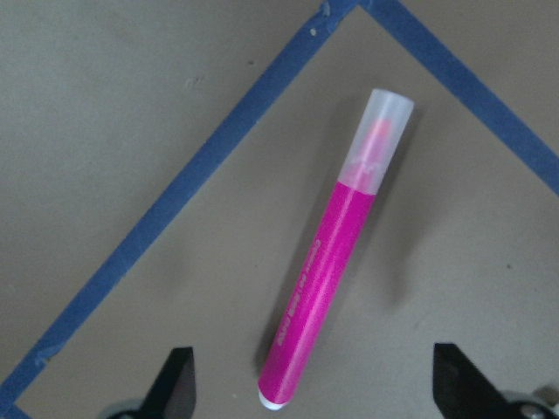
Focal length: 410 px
I want to know how far point (142, 117) is from the camera. I need it in centimetres.
Answer:
15.8cm.
How far is the pink pen near (328, 271) from me, looking through this camera in centimetres?
Answer:
It's roughly 15.3cm from the lens.
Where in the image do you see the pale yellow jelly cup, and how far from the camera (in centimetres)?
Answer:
I don't see the pale yellow jelly cup anywhere in the frame.
